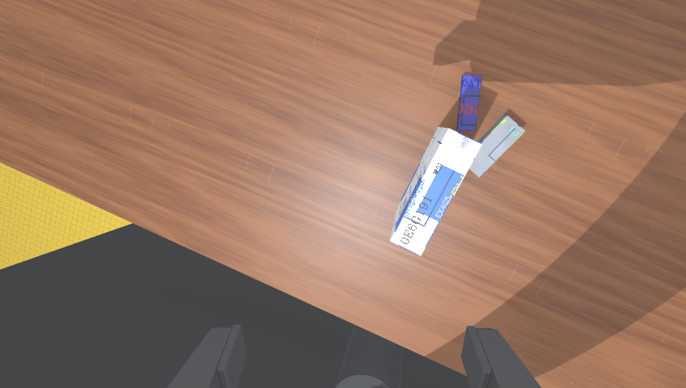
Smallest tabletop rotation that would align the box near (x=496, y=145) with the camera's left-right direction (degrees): 50
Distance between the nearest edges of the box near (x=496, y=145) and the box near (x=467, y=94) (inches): 0.4
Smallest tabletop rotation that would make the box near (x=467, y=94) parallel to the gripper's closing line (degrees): 87
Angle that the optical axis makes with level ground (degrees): 75
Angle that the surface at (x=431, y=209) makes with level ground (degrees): 0
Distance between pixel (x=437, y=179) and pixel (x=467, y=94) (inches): 6.0
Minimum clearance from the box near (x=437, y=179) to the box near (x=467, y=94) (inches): 0.2
